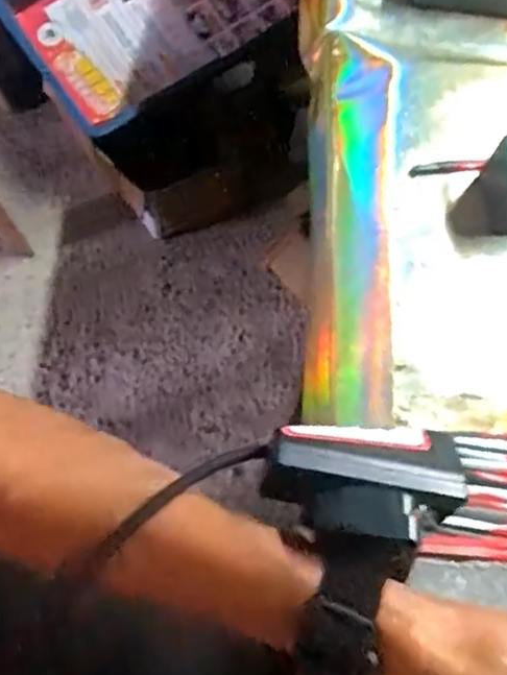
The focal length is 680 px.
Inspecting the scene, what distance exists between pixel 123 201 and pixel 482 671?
2.927 feet

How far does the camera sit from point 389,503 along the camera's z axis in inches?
9.08

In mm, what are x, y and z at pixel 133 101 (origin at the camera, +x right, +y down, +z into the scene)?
(-174, -340, 954)

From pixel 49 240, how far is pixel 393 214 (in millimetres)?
686

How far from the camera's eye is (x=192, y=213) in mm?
1031

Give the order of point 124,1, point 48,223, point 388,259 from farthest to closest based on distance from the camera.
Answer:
point 48,223, point 124,1, point 388,259

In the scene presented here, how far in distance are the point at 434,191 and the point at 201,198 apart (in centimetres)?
60.5

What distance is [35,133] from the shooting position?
1107 millimetres

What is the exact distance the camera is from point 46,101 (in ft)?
3.505

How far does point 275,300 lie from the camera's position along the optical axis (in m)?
1.011

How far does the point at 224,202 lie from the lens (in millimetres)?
1031

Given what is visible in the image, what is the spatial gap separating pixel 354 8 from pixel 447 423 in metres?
0.354

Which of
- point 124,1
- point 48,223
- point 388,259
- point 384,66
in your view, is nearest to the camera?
point 388,259

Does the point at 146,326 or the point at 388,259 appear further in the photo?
the point at 146,326

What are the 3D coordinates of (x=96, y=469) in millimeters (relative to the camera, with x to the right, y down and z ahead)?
(-57, 48, 254)

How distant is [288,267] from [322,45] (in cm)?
48.8

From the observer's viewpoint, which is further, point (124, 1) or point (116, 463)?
point (124, 1)

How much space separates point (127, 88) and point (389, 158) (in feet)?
1.886

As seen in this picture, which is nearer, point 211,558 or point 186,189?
point 211,558

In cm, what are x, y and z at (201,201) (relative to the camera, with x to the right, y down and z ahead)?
(-7.9, -20.9, 102.8)

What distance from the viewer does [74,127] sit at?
1.080 m

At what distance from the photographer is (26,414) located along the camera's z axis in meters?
0.267

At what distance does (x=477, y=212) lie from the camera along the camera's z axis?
451 mm
